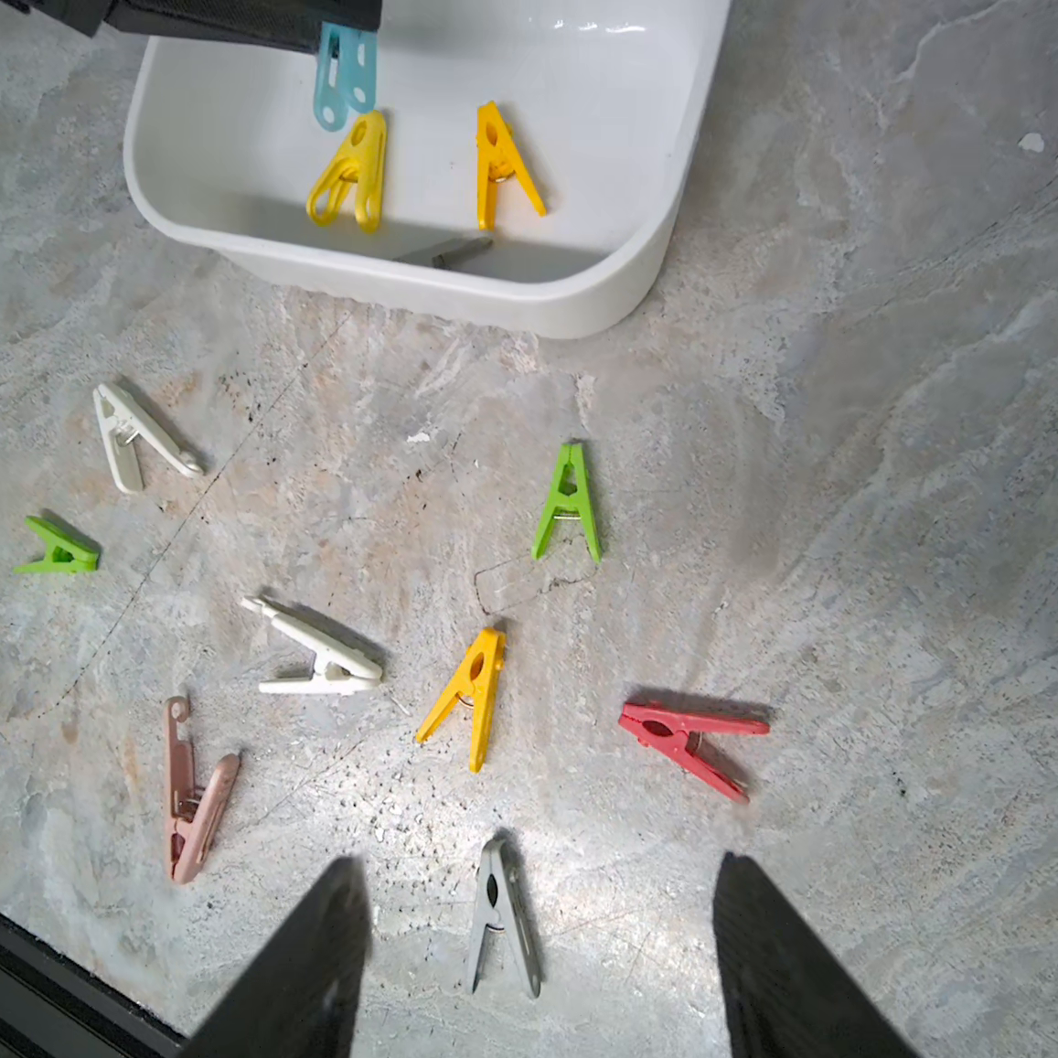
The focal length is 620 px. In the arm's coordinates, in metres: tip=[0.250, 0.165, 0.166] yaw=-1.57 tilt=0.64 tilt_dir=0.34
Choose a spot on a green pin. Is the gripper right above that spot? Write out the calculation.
Green pin: pixel (570, 493)
Going straight down, the gripper lands at: (623, 733)
Offset right in the picture ≈ -0.023 m
Offset up in the picture ≈ 0.094 m
Picture right, in the arm's axes = (cos(yaw), sin(yaw)) = (cos(-1.57), sin(-1.57)) = (0.001, -1.000)
Picture up, in the arm's axes = (-sin(yaw), cos(yaw)) = (1.000, 0.001)
Move = offset right × picture right + offset up × picture up = -0.023 × (0.001, -1.000) + 0.094 × (1.000, 0.001) = (0.094, 0.023) m
Target = tip + move = (0.250, 0.165) + (0.094, 0.023) = (0.344, 0.188) m
Length of the move = √(0.094² + 0.023²) = 0.097 m
Lined up (within 0.02 m)? 0.097 ≥ 0.02, so no
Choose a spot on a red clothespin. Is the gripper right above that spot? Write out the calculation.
Red clothespin: pixel (667, 729)
Going straight down, the gripper lands at: (623, 733)
Offset right in the picture ≈ 0.017 m
Offset up in the picture ≈ 0.002 m
Picture right, in the arm's axes = (cos(yaw), sin(yaw)) = (cos(-1.57), sin(-1.57)) = (0.001, -1.000)
Picture up, in the arm's axes = (-sin(yaw), cos(yaw)) = (1.000, 0.001)
Move = offset right × picture right + offset up × picture up = 0.017 × (0.001, -1.000) + 0.002 × (1.000, 0.001) = (0.002, -0.017) m
Target = tip + move = (0.250, 0.165) + (0.002, -0.017) = (0.252, 0.148) m
Length of the move = √(0.002² + (-0.017)²) = 0.017 m
Lined up (within 0.02 m)? 0.017 < 0.02, so yes
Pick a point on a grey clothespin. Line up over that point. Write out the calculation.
Grey clothespin: pixel (496, 885)
Going straight down, the gripper lands at: (623, 733)
Offset right in the picture ≈ -0.054 m
Offset up in the picture ≈ -0.062 m
Picture right, in the arm's axes = (cos(yaw), sin(yaw)) = (cos(-1.57), sin(-1.57)) = (0.001, -1.000)
Picture up, in the arm's axes = (-sin(yaw), cos(yaw)) = (1.000, 0.001)
Move = offset right × picture right + offset up × picture up = -0.054 × (0.001, -1.000) + (-0.062) × (1.000, 0.001) = (-0.062, 0.054) m
Target = tip + move = (0.250, 0.165) + (-0.062, 0.054) = (0.188, 0.219) m
Length of the move = √((-0.062)² + 0.054²) = 0.082 m
Lined up before the move (within 0.02 m)? 0.082 ≥ 0.02, so no
